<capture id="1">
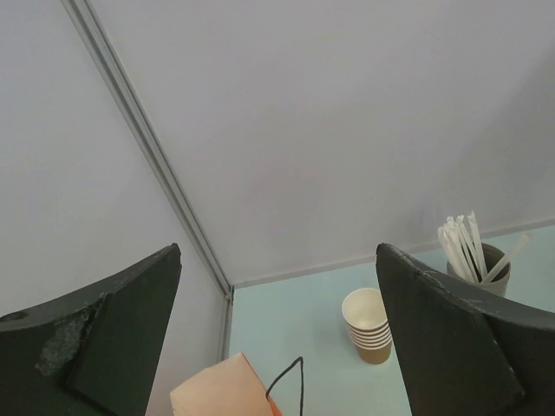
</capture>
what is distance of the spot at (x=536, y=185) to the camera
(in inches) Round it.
Estimated at 32 in.
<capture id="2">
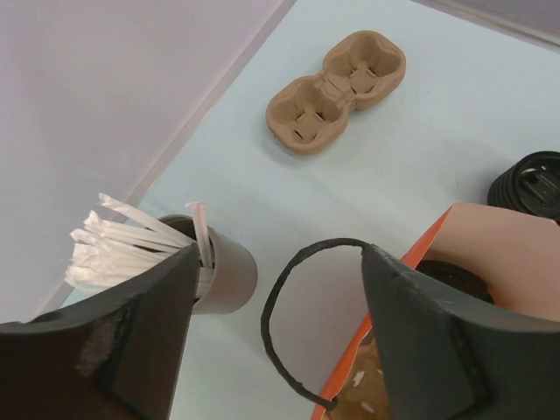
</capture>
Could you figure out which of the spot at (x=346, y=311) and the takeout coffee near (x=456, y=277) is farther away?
The spot at (x=346, y=311) is further away.
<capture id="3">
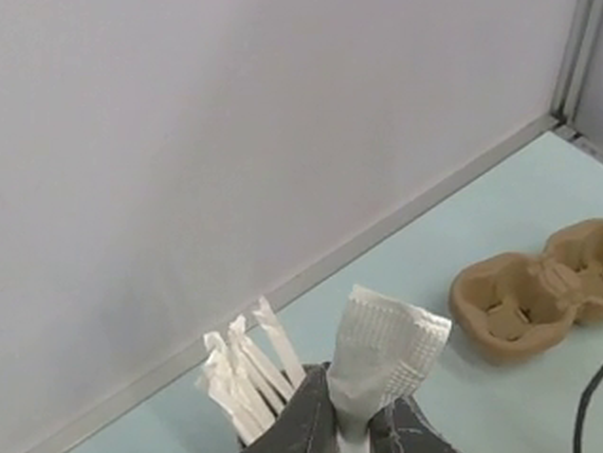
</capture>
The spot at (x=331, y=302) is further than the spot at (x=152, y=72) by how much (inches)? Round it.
Roughly 9 in farther from the camera.
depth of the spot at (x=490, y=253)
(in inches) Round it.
Around 32 in.
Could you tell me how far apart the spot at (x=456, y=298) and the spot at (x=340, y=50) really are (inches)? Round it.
It comes to 10 in.
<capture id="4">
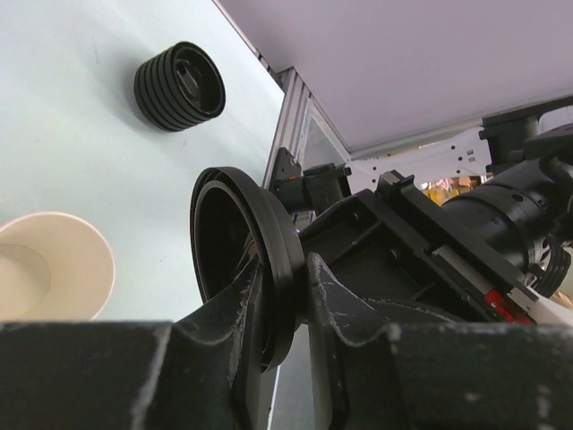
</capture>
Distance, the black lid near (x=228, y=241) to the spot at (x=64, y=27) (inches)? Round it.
About 13 in, straight-line.
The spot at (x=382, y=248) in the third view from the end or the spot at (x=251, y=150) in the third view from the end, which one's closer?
Looks like the spot at (x=382, y=248) in the third view from the end.
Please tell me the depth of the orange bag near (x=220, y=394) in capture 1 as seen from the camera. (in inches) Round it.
Looks like 20 in.
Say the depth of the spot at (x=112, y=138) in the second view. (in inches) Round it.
Close to 19 in.
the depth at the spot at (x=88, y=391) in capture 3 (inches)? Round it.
That's 27 in.
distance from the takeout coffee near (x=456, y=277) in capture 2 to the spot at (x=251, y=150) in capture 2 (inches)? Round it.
I get 14 in.
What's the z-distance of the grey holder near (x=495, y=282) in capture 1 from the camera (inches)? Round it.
Looks like 23 in.
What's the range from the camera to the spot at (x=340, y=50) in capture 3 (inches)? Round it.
The depth is 26 in.
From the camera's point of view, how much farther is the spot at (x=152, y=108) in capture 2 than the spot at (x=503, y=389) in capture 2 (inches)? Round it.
It's 18 in farther away.
